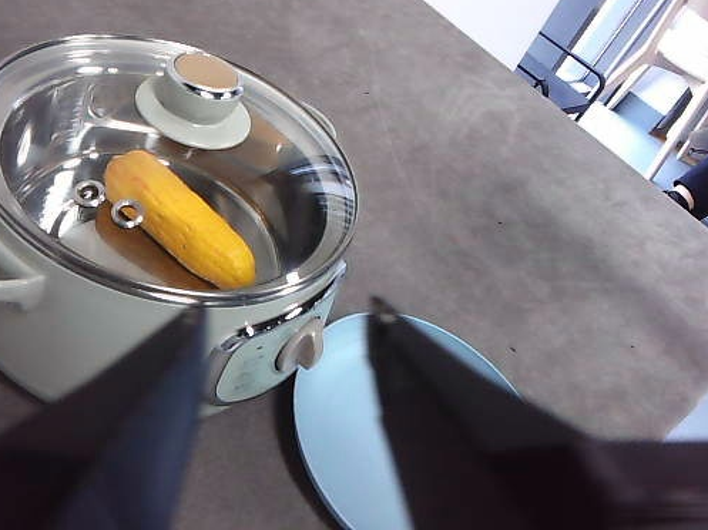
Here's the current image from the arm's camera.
[request] In the gripper frame, where vertically is the plate at (342, 440) compared with the gripper's line of pointing (cm)? Round it.
[reply] Down: 24 cm.
[request] How far ahead of the fingertips, in the direction they point, is the lid at (70, 103) (cm)? Round it.
[reply] 32 cm.
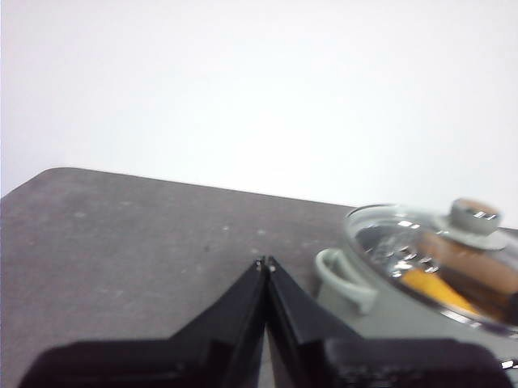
[request] In the gripper frame, where vertically is the lid at (470, 276) compared with the gripper's line of pointing (cm)? Round it.
[reply] Down: 17 cm.
[request] How far ahead of the fingertips, in the direction they point, is the lid at (470, 276) (cm)? Round it.
[reply] 25 cm.
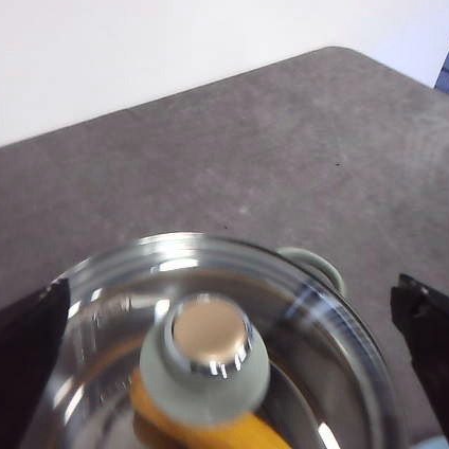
[request] In the gripper frame, where vertically is the lid at (297, 369) compared with the gripper's line of pointing (cm)? Round it.
[reply] Down: 18 cm.
[request] How far ahead of the fingertips, in the direction they point, is the lid at (297, 369) (cm)? Round it.
[reply] 19 cm.
